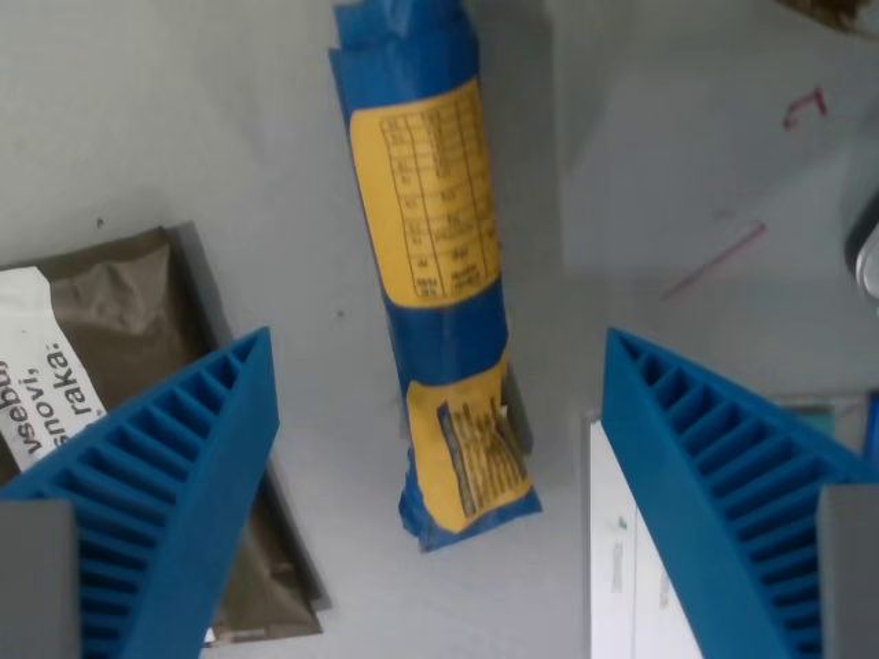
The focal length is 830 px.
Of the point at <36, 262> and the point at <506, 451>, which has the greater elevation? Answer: The point at <506, 451>.
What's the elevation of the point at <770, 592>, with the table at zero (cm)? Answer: 14.8 cm.
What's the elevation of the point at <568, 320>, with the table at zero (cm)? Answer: 0.0 cm.
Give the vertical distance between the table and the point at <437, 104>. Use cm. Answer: 3.5 cm.
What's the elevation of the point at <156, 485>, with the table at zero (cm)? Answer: 13.2 cm.
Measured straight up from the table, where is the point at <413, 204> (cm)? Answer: 3.4 cm.
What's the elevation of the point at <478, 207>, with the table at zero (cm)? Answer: 2.9 cm.
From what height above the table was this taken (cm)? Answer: 22.3 cm.
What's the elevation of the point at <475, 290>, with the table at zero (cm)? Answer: 3.0 cm.
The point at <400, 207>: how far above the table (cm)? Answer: 3.3 cm.
